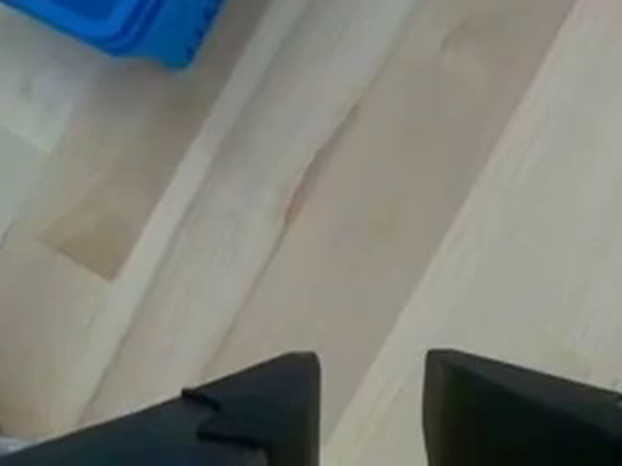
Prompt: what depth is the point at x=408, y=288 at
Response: roughly 27.6 centimeters

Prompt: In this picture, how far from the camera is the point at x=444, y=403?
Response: roughly 10.0 centimeters

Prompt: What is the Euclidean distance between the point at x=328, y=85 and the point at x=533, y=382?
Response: roughly 22.0 centimeters

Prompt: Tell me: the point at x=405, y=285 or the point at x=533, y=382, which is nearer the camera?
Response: the point at x=533, y=382

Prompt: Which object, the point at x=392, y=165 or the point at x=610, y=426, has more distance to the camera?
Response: the point at x=392, y=165

